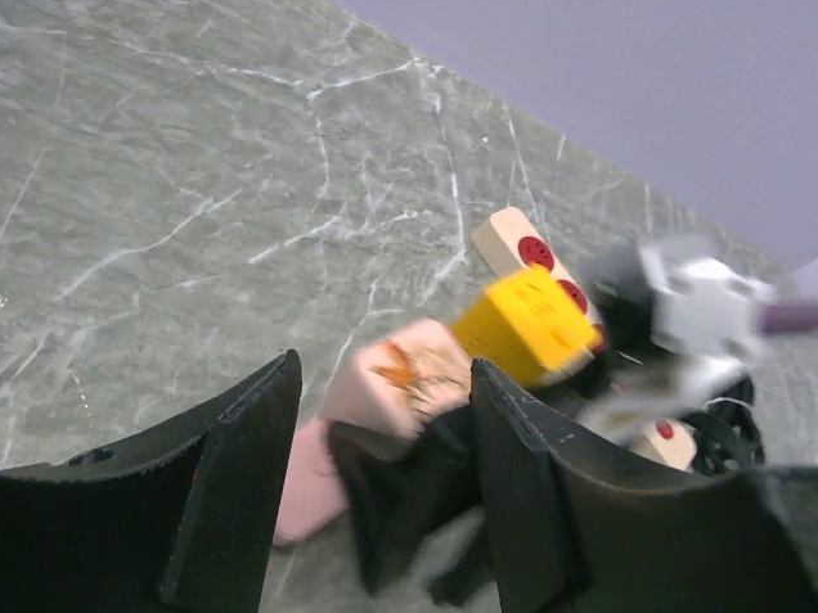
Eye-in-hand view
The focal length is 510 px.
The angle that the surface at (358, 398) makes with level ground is 89 degrees.
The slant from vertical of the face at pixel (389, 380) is 83 degrees.
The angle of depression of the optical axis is 48 degrees.
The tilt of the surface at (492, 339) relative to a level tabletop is 90 degrees.
